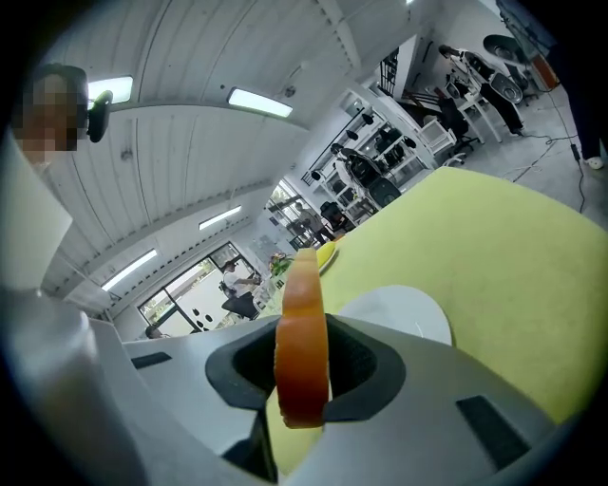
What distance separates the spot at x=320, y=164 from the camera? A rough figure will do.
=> 10 feet
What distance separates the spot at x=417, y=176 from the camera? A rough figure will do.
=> 8 feet
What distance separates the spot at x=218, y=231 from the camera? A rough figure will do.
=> 14 feet
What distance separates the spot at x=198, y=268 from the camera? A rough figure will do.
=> 13 feet
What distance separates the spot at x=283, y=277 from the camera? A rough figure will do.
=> 2 feet
